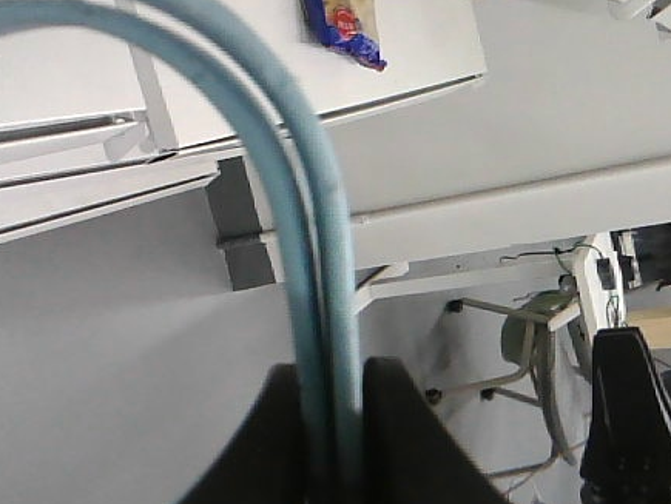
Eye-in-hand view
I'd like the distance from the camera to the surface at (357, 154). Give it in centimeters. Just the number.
146.7
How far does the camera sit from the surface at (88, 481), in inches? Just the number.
49.9
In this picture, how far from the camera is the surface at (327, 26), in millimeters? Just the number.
651
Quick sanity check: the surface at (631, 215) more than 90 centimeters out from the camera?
Yes.
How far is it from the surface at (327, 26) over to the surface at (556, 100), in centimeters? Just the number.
76.0
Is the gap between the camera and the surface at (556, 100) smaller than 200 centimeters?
Yes.
